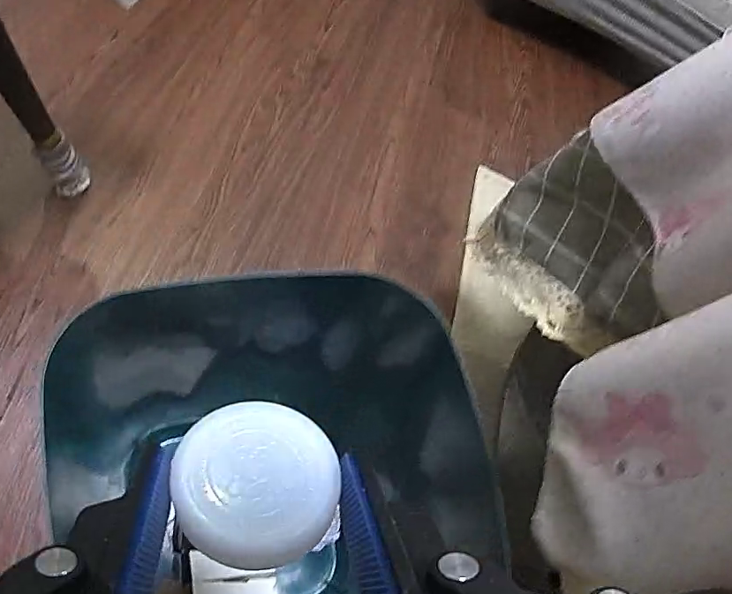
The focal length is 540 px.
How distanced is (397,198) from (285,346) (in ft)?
1.300

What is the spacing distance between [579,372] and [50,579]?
0.850ft

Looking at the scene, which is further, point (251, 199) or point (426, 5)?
point (426, 5)

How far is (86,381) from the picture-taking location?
281mm

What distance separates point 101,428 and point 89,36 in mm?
693

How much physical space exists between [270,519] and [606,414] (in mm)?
201

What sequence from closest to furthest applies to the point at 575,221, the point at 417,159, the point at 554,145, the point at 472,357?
the point at 575,221 → the point at 472,357 → the point at 417,159 → the point at 554,145

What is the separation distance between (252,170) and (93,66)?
1.046ft

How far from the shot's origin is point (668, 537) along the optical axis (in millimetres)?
205

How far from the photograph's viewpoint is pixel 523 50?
1.011 m

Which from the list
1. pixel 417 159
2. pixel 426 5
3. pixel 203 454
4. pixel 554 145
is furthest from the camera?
pixel 426 5

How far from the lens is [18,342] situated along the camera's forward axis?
1.599ft

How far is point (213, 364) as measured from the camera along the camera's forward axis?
0.371m

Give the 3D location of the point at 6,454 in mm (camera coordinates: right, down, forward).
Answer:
(-349, 157, 434)

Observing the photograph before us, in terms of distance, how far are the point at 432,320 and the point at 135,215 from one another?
0.438 m

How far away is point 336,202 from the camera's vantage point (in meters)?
0.685

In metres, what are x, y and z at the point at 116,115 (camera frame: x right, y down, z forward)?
(-0.330, -0.256, 0.658)

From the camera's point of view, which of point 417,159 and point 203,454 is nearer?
point 203,454

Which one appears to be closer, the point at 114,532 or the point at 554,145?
the point at 114,532

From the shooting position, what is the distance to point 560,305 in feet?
1.349

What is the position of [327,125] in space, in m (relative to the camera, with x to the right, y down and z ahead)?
(-0.049, -0.243, 0.746)

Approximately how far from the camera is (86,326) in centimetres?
25.4

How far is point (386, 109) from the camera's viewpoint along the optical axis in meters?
0.795
